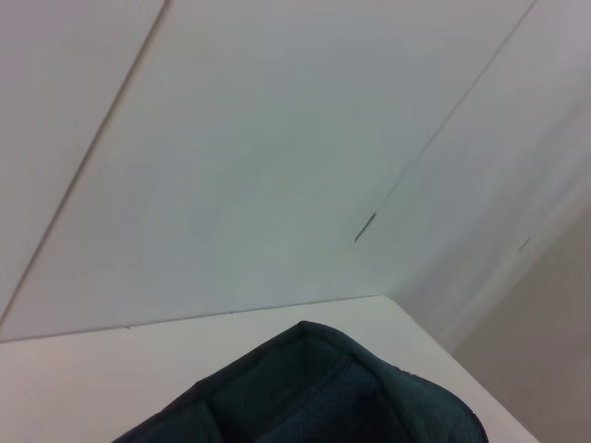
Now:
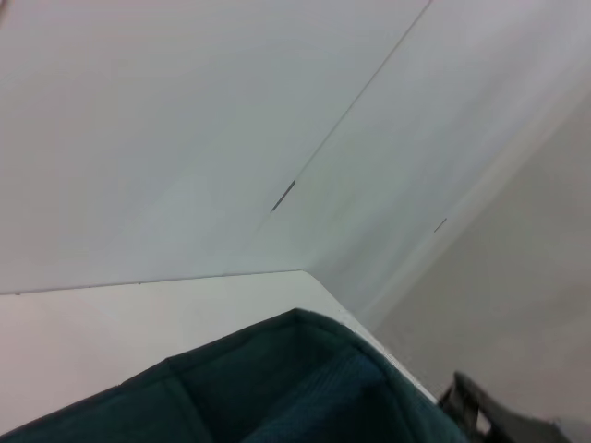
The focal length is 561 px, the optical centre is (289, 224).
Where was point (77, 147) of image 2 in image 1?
[182, 194]
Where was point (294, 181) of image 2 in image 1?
[376, 210]
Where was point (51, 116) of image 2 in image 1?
[161, 169]
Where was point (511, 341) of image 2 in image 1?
out of view
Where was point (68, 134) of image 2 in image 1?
[175, 183]
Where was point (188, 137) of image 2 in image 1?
[279, 177]
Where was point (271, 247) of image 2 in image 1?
[354, 275]
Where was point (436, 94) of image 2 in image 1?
[519, 117]
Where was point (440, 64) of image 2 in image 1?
[524, 87]
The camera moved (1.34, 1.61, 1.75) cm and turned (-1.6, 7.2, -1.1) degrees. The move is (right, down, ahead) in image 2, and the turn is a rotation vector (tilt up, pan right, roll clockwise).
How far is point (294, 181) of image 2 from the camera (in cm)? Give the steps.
In image 1: (376, 210)
Lens distortion: small
Corrected for the turn = (376, 210) rotated by (1.6, -7.2, 1.1) degrees = (305, 196)
Disparity in y = 196 - 181 = 15 px
Pixels from centre = 196 - 224 = -28 px
Depth = (focal length * move down - pixels from centre * move ahead) / disparity = (561 * 1.61 - (-28) * 1.75) / 15 = (903.21 - (-49)) / 15 = 952.21 / 15 = 63.5 cm
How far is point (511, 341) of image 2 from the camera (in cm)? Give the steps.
In image 1: out of view, so can't triangulate
Estimated depth ≈ 166.2 cm
